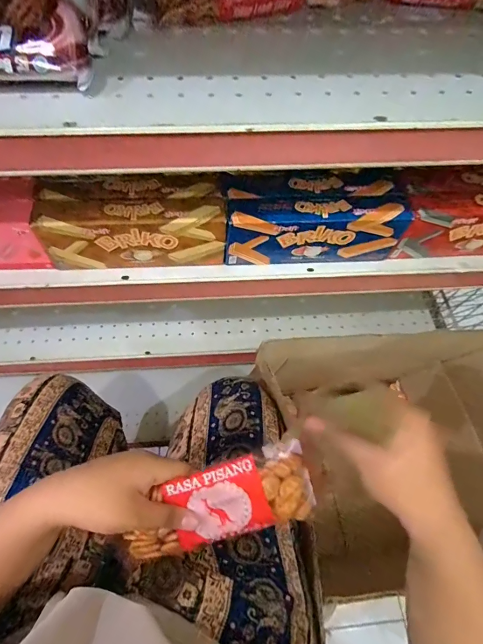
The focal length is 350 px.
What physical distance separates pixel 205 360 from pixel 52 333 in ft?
0.953

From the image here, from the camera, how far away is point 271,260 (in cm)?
46.4

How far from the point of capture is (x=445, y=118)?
1.011ft

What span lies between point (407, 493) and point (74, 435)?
0.411 m

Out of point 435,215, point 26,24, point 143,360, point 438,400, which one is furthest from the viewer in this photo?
point 438,400

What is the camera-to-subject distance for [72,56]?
10.57 inches

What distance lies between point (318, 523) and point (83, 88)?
2.914 feet

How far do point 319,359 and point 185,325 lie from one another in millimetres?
267

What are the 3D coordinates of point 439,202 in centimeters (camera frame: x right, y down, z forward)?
(22.6, -13.7, 43.4)

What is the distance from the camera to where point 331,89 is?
315 millimetres

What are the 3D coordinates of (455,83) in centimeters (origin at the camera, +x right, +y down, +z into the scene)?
(18.2, -20.3, 33.0)

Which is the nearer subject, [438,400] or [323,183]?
[323,183]

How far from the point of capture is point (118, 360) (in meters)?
0.639

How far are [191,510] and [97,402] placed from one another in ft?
1.001

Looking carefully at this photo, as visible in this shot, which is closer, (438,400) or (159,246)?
(159,246)

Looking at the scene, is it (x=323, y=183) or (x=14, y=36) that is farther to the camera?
(x=323, y=183)

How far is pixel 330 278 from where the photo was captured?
19.50 inches

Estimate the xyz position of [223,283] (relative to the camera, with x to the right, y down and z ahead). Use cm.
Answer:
(-2.7, -5.2, 49.0)

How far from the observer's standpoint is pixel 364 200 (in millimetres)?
425

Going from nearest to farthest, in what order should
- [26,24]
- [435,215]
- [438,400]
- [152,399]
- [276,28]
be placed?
1. [26,24]
2. [276,28]
3. [435,215]
4. [438,400]
5. [152,399]

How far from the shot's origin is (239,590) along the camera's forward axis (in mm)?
358

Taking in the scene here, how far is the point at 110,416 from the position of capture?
55.2 cm

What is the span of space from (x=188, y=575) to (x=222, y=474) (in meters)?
0.154
